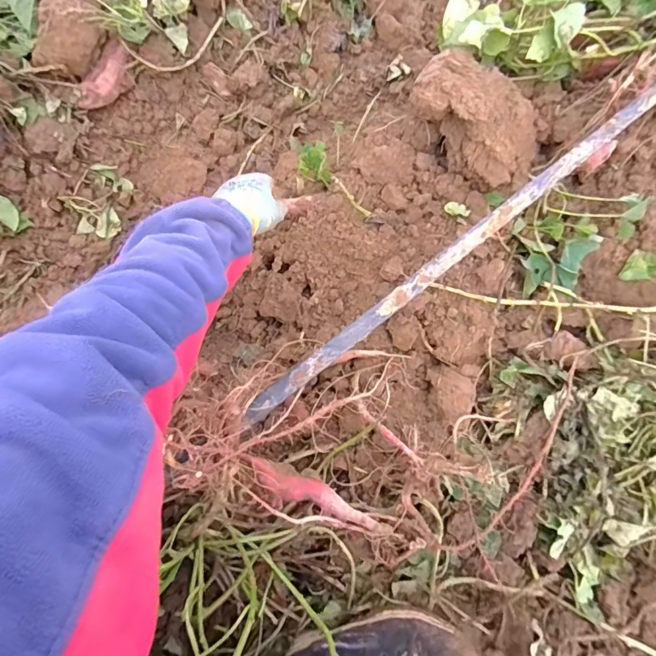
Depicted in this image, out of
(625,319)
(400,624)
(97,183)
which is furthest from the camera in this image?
(97,183)

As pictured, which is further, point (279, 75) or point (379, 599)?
point (279, 75)

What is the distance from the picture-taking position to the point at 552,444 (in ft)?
1.967

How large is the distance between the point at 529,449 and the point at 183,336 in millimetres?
496

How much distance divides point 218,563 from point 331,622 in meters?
0.183

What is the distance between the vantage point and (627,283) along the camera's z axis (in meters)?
0.685

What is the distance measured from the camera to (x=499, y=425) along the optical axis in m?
0.613

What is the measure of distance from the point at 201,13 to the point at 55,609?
1066mm

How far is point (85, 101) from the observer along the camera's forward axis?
85.5cm

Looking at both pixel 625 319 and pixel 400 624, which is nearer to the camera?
pixel 400 624

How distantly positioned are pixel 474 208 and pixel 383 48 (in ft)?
2.136

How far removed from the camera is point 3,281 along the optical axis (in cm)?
85.7

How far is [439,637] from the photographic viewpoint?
559mm

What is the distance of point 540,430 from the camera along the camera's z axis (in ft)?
1.996

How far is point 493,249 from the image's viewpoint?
0.639 meters

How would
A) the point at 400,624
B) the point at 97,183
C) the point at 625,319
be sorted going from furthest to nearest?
the point at 97,183, the point at 625,319, the point at 400,624

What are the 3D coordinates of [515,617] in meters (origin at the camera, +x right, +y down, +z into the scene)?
(0.230, 0.350, 0.556)

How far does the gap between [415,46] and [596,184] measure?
2.027 feet

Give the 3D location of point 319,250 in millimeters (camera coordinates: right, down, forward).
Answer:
(-12, -122, 655)

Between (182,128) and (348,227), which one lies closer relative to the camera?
(348,227)

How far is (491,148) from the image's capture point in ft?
1.886

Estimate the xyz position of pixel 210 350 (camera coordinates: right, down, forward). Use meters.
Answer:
(-0.184, 0.033, 0.684)

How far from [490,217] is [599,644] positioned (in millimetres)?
550
